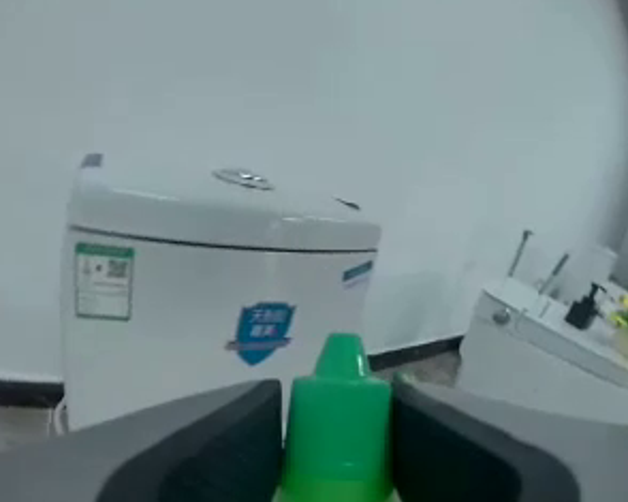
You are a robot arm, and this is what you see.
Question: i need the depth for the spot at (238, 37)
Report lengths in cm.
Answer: 60.2

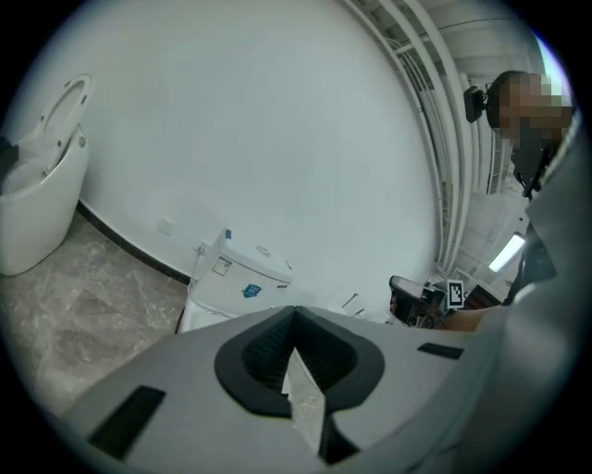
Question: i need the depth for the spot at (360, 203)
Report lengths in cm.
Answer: 115.8

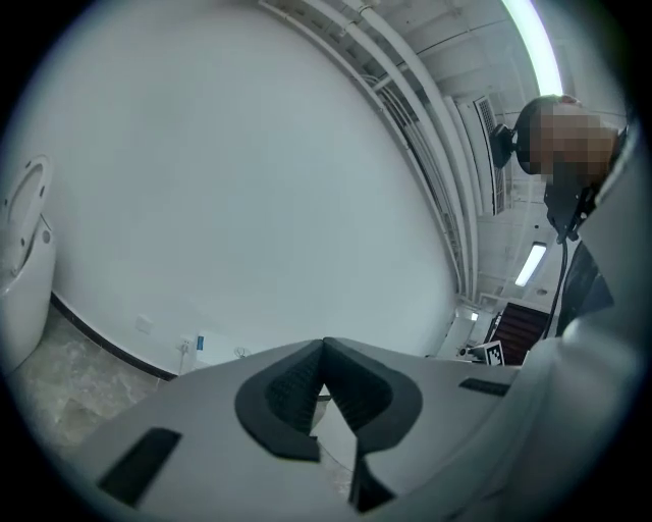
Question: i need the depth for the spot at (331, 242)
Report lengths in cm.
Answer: 107.5

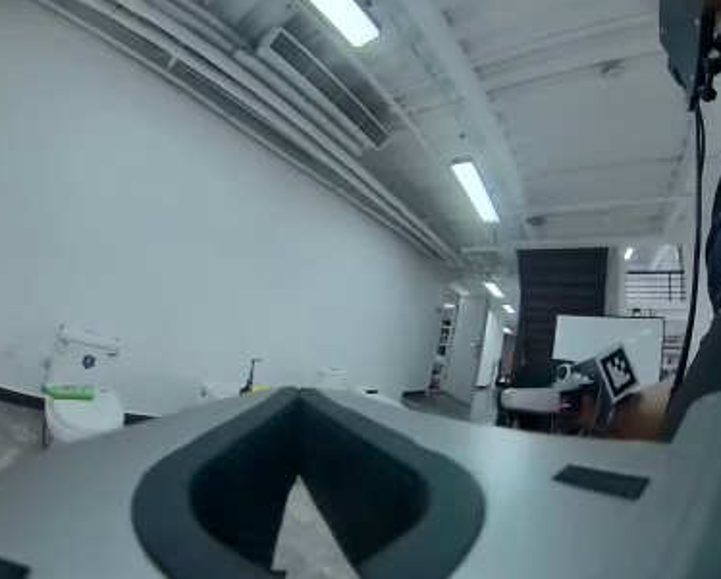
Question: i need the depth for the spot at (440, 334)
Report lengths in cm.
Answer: 570.4

